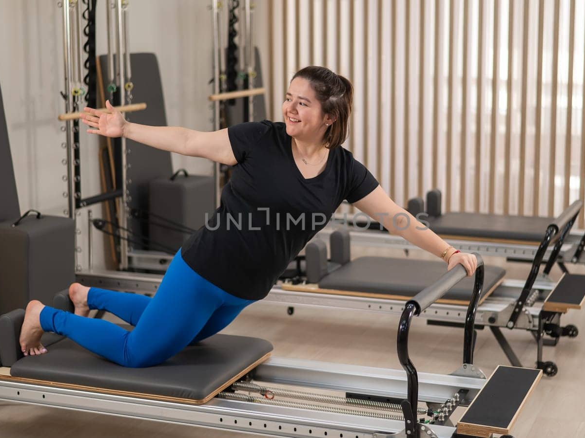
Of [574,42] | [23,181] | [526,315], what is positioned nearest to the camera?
[526,315]

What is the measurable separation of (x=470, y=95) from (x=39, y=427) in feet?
12.1

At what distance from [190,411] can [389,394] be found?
0.58 m

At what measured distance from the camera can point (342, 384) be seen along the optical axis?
8.76 feet

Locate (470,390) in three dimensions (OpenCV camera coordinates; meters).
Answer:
(0.50, 0.48, 2.51)

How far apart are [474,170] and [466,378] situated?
3334 mm

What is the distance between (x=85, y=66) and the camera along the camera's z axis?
4.15 metres

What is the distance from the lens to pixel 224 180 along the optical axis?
555 cm

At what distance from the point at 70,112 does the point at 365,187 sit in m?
1.84

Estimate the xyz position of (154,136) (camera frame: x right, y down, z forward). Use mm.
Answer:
(-353, -211, 2318)

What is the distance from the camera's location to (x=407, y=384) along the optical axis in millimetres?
2313

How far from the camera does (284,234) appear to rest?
7.68ft

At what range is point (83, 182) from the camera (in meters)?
4.54

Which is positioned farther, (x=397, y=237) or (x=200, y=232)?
(x=397, y=237)

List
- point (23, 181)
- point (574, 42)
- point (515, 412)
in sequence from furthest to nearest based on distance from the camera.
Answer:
point (574, 42) > point (23, 181) > point (515, 412)

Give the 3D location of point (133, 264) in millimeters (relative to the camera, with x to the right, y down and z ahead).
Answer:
(-799, 231, 4545)

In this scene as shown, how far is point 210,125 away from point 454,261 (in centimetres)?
344

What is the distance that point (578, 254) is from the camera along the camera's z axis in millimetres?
4217

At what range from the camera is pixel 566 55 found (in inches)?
214

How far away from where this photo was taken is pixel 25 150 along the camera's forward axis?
406cm

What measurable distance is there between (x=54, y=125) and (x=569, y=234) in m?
2.64

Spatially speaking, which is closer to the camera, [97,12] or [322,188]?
[322,188]
